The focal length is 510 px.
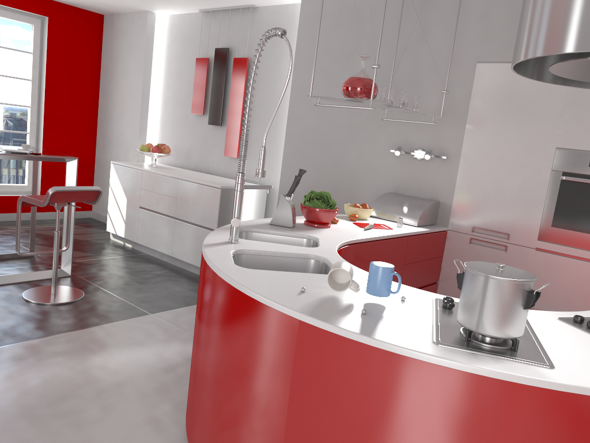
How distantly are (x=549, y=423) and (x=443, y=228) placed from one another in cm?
248

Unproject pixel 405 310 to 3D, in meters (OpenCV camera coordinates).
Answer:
(0.35, 0.28, 1.61)

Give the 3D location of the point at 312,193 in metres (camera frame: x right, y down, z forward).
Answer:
(0.10, -0.16, 3.01)

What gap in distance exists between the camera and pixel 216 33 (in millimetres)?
5441

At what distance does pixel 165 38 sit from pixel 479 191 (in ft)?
13.8

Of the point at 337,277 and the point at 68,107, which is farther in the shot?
the point at 68,107

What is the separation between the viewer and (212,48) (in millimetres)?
5491

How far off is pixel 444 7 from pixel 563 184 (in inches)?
58.7

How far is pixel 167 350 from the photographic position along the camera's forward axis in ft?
10.3

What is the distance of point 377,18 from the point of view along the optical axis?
13.0 ft

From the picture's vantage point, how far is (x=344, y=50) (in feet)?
13.7

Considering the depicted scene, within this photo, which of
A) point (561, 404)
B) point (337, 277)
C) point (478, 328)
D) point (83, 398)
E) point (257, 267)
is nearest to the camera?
point (561, 404)

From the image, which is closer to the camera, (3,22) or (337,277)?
(337,277)

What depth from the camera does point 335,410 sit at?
55.5 inches

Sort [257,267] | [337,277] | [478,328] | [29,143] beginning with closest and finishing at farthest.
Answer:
[478,328]
[337,277]
[257,267]
[29,143]

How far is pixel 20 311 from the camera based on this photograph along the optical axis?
11.3ft

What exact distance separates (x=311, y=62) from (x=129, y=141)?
2.84 meters

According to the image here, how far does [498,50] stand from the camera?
11.1ft

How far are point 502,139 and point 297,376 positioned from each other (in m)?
2.57

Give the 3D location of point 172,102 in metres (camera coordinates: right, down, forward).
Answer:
(-1.43, -1.38, 5.97)

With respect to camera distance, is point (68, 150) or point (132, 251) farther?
point (68, 150)

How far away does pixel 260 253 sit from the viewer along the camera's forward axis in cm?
219

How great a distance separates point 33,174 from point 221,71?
2087mm
